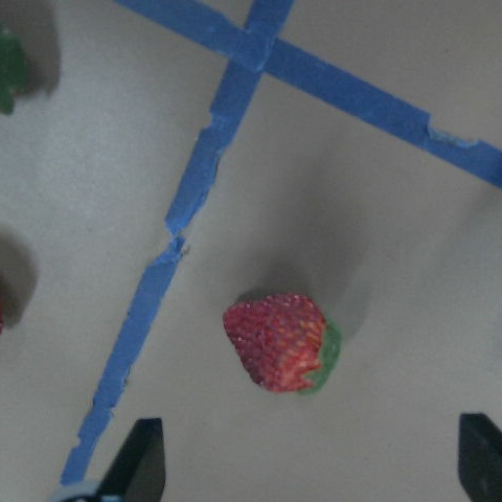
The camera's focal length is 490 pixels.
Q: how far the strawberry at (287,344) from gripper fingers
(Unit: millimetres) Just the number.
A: 35
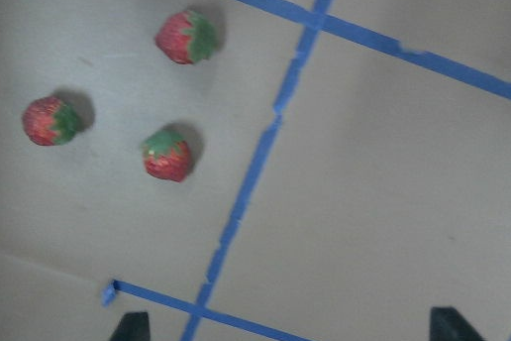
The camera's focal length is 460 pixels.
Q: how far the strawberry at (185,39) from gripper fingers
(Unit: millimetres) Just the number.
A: 164
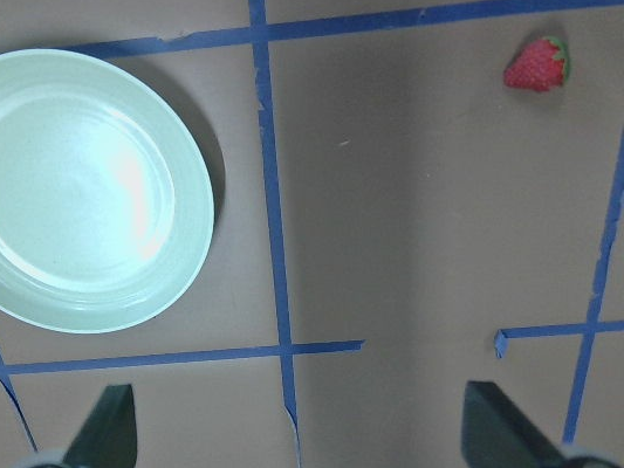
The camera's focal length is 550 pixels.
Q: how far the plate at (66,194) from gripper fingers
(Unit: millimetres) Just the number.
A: 275
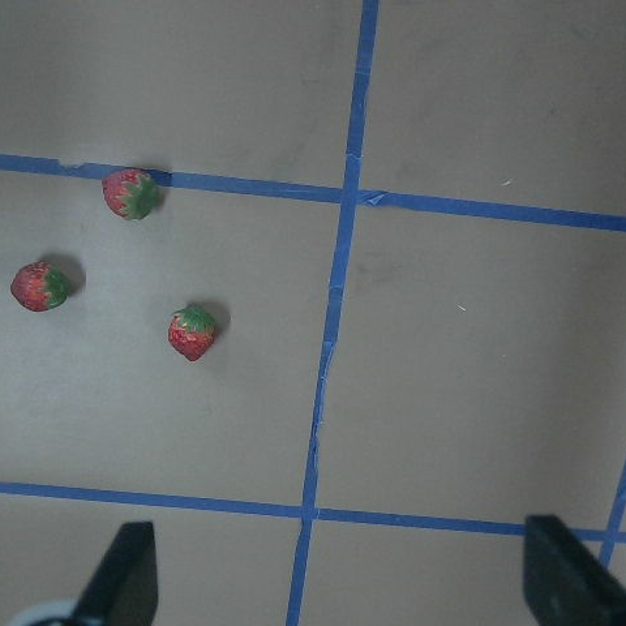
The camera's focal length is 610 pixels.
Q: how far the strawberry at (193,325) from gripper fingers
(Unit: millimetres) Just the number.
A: 248
